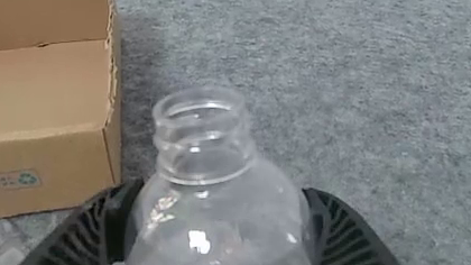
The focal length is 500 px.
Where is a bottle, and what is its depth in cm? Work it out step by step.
Pixel: (218, 258)
Endpoints: (129, 224), (308, 224)
Size in pixels = 308 - 129 = 179 px
Real size ≈ 4.1 cm
Distance from the camera = focal length * real size / size in pixels = 500 * 4.1 / 179 = 11.5 cm
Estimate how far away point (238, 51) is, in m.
0.354
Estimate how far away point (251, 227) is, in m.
0.111
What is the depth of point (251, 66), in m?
0.340
